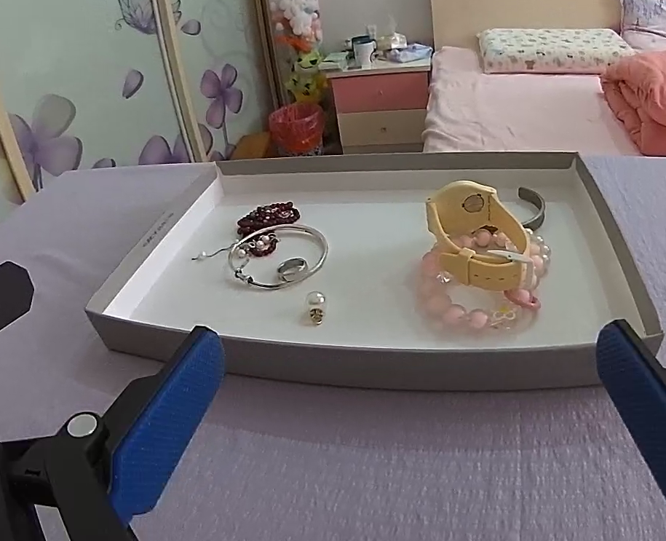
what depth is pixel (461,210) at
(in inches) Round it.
11 inches.
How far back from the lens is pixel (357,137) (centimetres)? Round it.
202 centimetres.
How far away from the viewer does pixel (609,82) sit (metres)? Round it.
1.18 metres.
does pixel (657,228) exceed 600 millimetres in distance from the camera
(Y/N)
N.
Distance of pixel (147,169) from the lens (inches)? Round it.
20 inches.
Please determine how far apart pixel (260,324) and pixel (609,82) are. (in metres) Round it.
1.46 metres.
